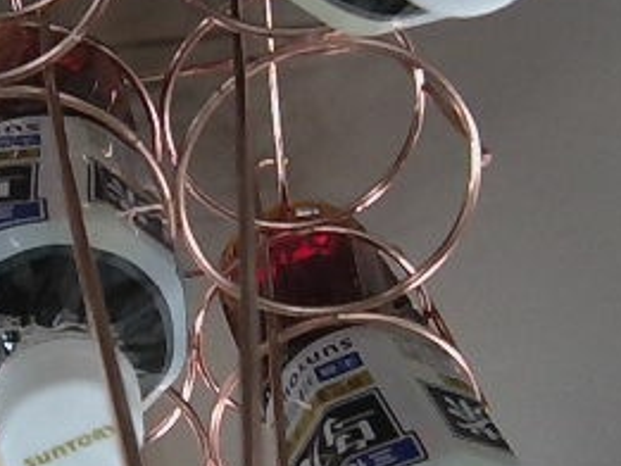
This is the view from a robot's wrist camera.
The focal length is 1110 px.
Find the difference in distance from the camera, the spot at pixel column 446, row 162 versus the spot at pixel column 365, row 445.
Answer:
It's 14.0 cm deeper.
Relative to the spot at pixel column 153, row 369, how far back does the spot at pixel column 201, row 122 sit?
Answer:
It's 14.7 cm farther away.
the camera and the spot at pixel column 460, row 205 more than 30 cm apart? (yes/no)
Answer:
Yes
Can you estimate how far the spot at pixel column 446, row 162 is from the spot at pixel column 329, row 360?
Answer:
Roughly 13.0 cm.
